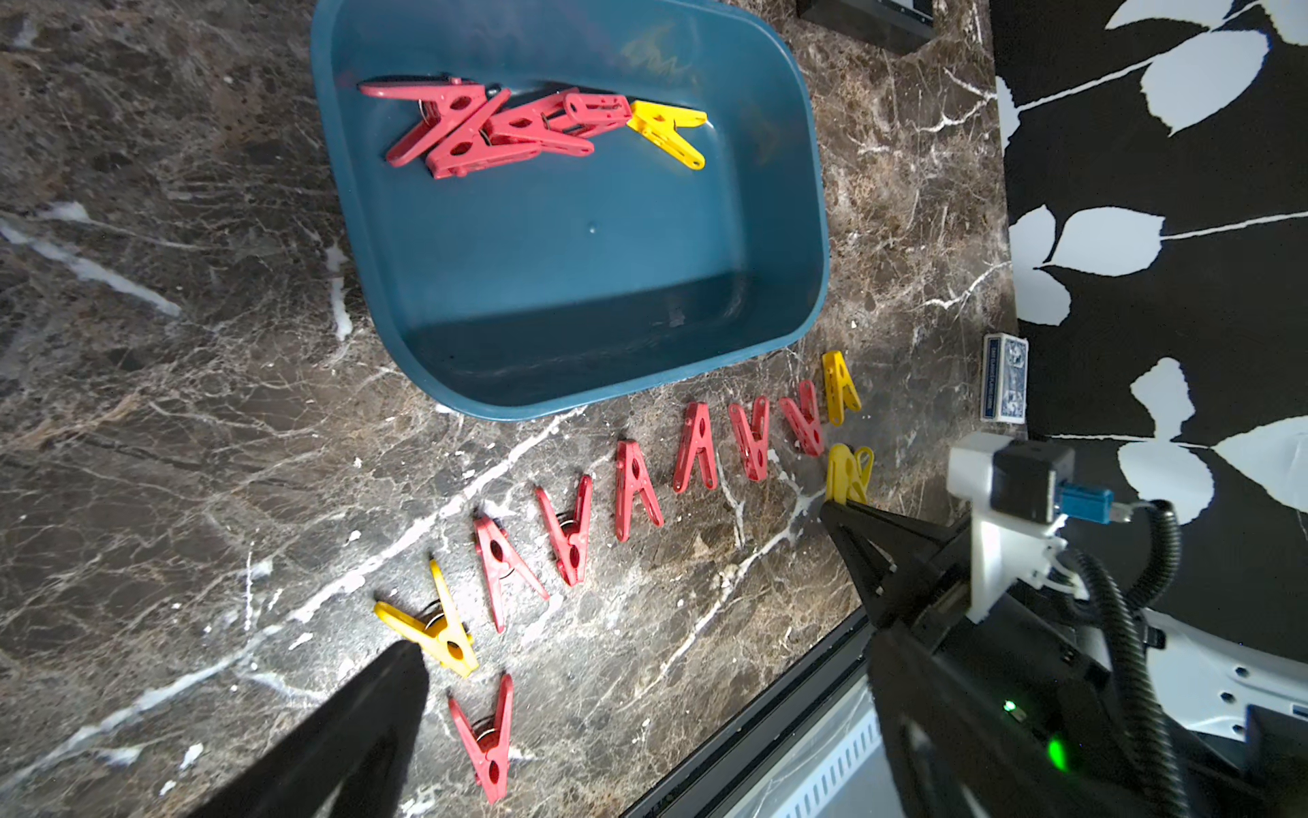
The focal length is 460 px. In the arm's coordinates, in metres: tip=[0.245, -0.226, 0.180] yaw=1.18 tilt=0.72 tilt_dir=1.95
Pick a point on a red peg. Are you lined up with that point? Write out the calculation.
Red peg: at (633, 475)
Spot straight below the gripper: (471, 505)
Gap right in the picture ≈ 0.089 m
Gap up in the picture ≈ 0.009 m
Picture right, in the arm's axes = (cos(yaw), sin(yaw)) = (cos(1.18), sin(1.18)) = (0.381, 0.925)
Picture up, in the arm's axes = (-sin(yaw), cos(yaw)) = (-0.925, 0.381)
Move = gap right × picture right + gap up × picture up = 0.089 × (0.381, 0.925) + 0.009 × (-0.925, 0.381) = (0.026, 0.086) m
Target = tip + move = (0.245, -0.226) + (0.026, 0.086) = (0.271, -0.140) m
Distance to move = √(0.026² + 0.086²) = 0.090 m
Lined up (within 0.02 m)? 0.090 ≥ 0.02, so no
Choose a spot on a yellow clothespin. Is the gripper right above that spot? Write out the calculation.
Yellow clothespin: at (443, 637)
Spot straight below the gripper: (471, 505)
Gap right in the picture ≈ -0.015 m
Gap up in the picture ≈ -0.055 m
Picture right, in the arm's axes = (cos(yaw), sin(yaw)) = (cos(1.18), sin(1.18)) = (0.381, 0.925)
Picture up, in the arm's axes = (-sin(yaw), cos(yaw)) = (-0.925, 0.381)
Move = gap right × picture right + gap up × picture up = -0.015 × (0.381, 0.925) + (-0.055) × (-0.925, 0.381) = (0.045, -0.035) m
Target = tip + move = (0.245, -0.226) + (0.045, -0.035) = (0.290, -0.261) m
Distance to move = √(0.045² + (-0.035)²) = 0.057 m
Lined up (within 0.02 m)? 0.057 ≥ 0.02, so no
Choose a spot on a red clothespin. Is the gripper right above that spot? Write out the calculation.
Red clothespin: at (488, 751)
Spot straight below the gripper: (471, 505)
Gap right in the picture ≈ 0.006 m
Gap up in the picture ≈ -0.114 m
Picture right, in the arm's axes = (cos(yaw), sin(yaw)) = (cos(1.18), sin(1.18)) = (0.381, 0.925)
Picture up, in the arm's axes = (-sin(yaw), cos(yaw)) = (-0.925, 0.381)
Move = gap right × picture right + gap up × picture up = 0.006 × (0.381, 0.925) + (-0.114) × (-0.925, 0.381) = (0.108, -0.038) m
Target = tip + move = (0.245, -0.226) + (0.108, -0.038) = (0.353, -0.264) m
Distance to move = √(0.108² + (-0.038)²) = 0.114 m
Lined up (within 0.02 m)? 0.114 ≥ 0.02, so no
